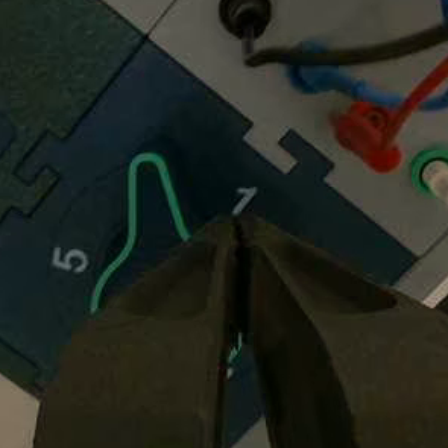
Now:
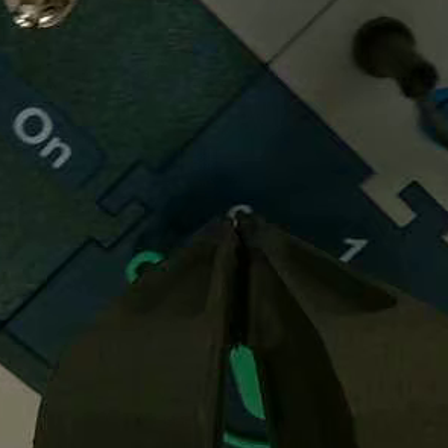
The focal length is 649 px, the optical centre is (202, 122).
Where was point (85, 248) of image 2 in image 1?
[7, 216]
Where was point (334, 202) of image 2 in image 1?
[222, 155]
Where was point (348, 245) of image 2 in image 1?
[241, 194]
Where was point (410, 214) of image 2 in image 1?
[292, 161]
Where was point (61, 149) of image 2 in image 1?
out of view
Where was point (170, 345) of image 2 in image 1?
on the gripper
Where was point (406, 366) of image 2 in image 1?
on the gripper
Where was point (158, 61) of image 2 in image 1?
[52, 40]
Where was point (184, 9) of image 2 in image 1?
out of view
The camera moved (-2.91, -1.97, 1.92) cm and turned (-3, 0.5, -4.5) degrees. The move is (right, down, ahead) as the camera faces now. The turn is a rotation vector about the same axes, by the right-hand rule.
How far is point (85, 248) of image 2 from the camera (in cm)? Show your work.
Same point in image 1: (7, 216)
Lens distortion: small
Corrected for the turn = (7, 216) rotated by (3, -0.5, 4.5) degrees = (-4, 166)
Shift in x = -4 − 85 = -89 px
Pixels from centre = -4 − 202 = -206 px
Depth = (focal length × move right − pixels from centre × move ahead) ÷ shift = (649 × (-2.91) − (-206) × 1.92) ÷ (-89) = (-1888.59 − (-395.52)) ÷ (-89) = -1493.07 ÷ (-89) = 16.8 cm
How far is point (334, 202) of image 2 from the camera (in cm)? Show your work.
Same point in image 1: (222, 155)
Lens distortion: small
Corrected for the turn = (222, 155) rotated by (3, -0.5, 4.5) degrees = (215, 122)
Shift in x = 215 − 334 = -119 px
Pixels from centre = 215 − 202 = 13 px
Depth = (focal length × move right − pixels from centre × move ahead) ÷ shift = (649 × (-2.91) − 13 × 1.92) ÷ (-119) = (-1888.59 − 24.96) ÷ (-119) = -1913.55 ÷ (-119) = 16.1 cm
